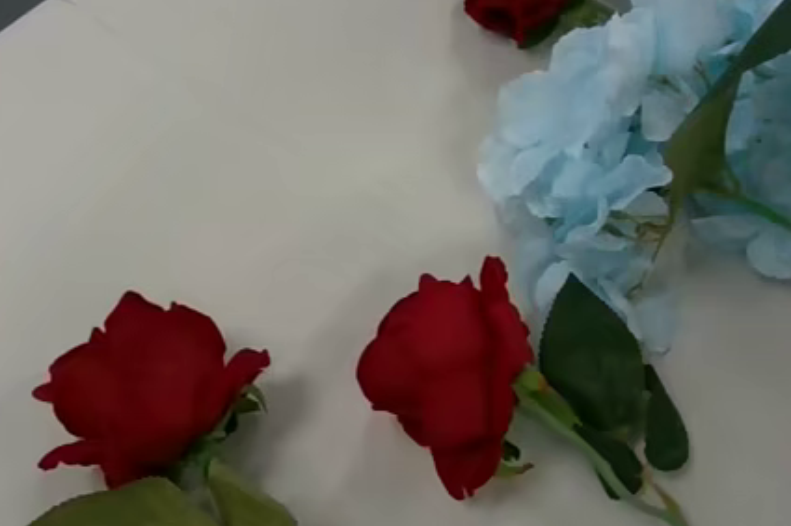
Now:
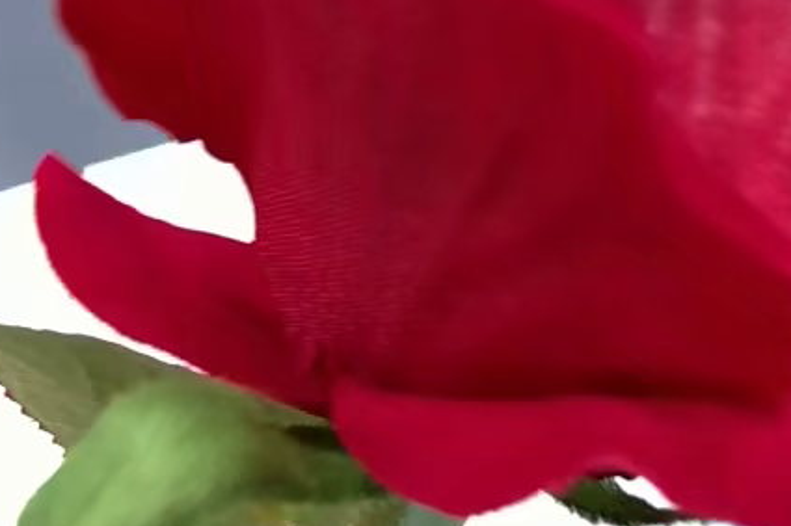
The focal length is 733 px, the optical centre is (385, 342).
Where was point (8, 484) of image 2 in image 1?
out of view
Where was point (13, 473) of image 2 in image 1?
out of view
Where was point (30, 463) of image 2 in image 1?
out of view
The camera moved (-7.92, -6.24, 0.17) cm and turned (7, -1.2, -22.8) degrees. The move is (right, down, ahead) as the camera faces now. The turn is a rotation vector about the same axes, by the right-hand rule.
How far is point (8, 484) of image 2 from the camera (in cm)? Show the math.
Same point in image 1: out of view, so can't triangulate
Estimated depth ≈ 31.9 cm
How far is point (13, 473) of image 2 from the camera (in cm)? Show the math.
Same point in image 1: out of view, so can't triangulate
Estimated depth ≈ 32.2 cm
